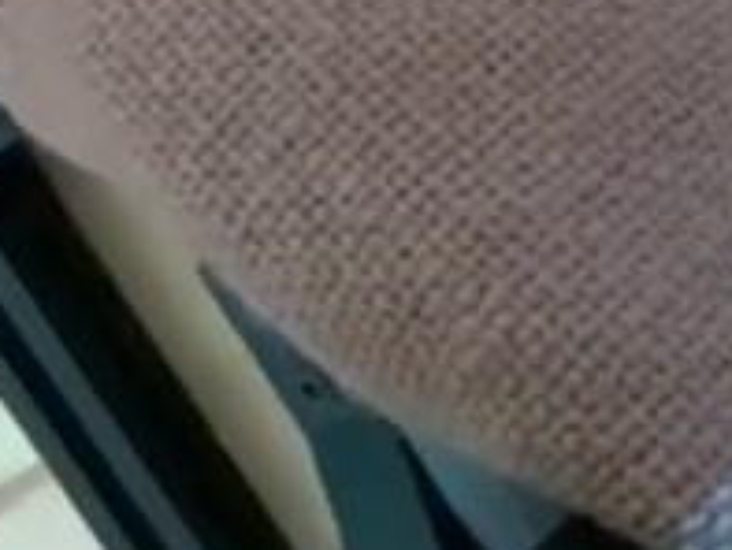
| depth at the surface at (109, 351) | 248 mm |
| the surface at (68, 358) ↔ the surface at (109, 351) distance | 9 mm |
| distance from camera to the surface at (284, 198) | 71 mm |
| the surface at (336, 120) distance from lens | 71 mm |
